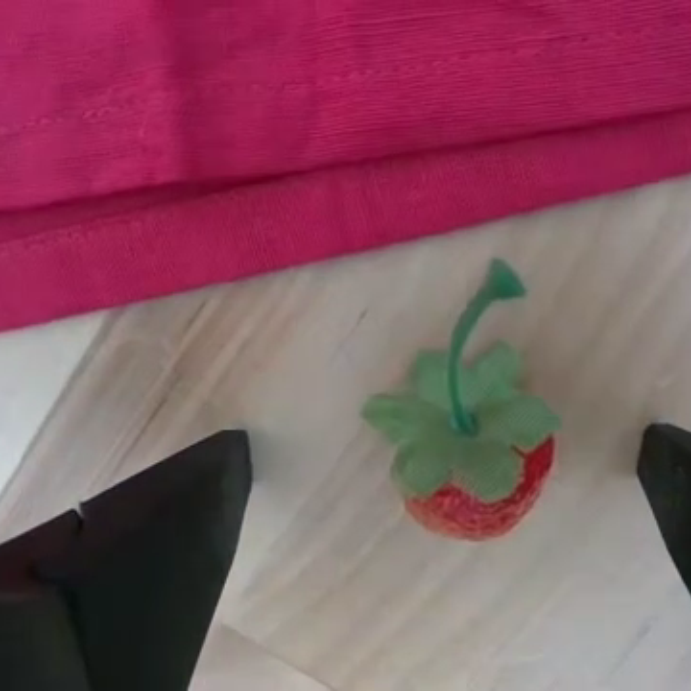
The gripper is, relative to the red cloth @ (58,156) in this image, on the right.
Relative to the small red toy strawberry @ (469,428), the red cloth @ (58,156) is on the left in the image.
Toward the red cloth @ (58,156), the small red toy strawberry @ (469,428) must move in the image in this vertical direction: up.
